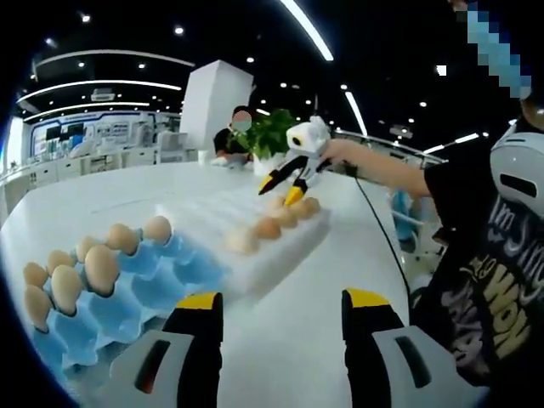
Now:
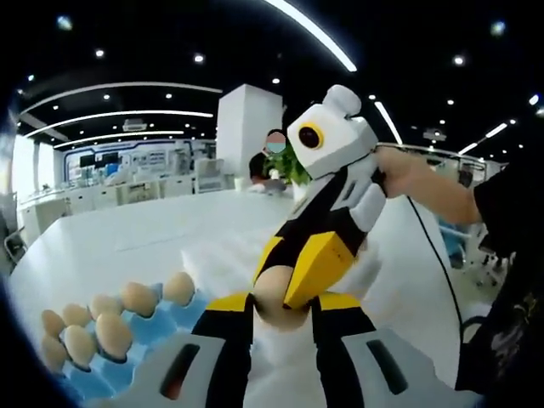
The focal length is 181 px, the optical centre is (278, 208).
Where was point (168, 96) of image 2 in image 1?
[141, 66]
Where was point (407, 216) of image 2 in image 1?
[361, 197]
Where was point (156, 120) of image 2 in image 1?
[125, 90]
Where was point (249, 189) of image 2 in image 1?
[212, 162]
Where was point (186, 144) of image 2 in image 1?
[150, 116]
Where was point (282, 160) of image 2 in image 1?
[246, 135]
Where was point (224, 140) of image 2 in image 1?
[190, 114]
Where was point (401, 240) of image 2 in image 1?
[352, 213]
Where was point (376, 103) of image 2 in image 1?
[346, 93]
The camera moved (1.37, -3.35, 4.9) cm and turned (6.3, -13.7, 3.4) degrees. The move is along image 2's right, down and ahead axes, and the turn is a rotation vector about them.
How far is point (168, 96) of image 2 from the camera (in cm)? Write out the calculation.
Same point in image 1: (141, 66)
Lens distortion: too large to triangulate
Depth ≈ 316.1 cm
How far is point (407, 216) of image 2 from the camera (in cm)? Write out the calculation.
Same point in image 1: (361, 197)
Lens distortion: too large to triangulate
Depth ≈ 65.5 cm
